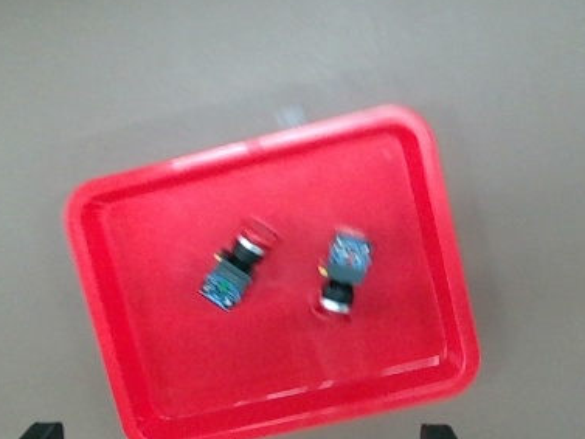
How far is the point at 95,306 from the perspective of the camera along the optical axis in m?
0.541

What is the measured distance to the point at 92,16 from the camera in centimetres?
53.3

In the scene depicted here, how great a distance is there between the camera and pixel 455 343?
54.8 cm

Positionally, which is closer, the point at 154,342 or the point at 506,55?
the point at 506,55

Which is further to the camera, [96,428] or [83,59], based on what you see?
[96,428]

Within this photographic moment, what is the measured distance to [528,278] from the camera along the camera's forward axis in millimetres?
553

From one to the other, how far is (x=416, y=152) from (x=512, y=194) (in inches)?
3.97

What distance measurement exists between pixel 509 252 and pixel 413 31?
216mm

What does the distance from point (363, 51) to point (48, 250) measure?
0.343m

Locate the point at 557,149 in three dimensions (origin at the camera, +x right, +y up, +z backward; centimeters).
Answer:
(23.7, 6.2, -53.8)

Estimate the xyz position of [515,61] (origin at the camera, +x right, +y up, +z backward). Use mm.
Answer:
(197, 140, -529)

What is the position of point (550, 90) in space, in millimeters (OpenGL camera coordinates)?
(228, 114, -531)

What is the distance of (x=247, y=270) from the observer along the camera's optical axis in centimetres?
53.3

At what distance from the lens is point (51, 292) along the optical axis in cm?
56.6

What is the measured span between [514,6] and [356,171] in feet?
0.651

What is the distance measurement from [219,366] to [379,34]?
0.338 metres

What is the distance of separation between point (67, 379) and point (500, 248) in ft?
1.398

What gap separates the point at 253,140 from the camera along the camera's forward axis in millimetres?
519

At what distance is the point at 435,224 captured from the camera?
1.715 ft

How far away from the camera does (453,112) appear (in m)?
0.536

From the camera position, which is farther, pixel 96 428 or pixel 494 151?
pixel 96 428
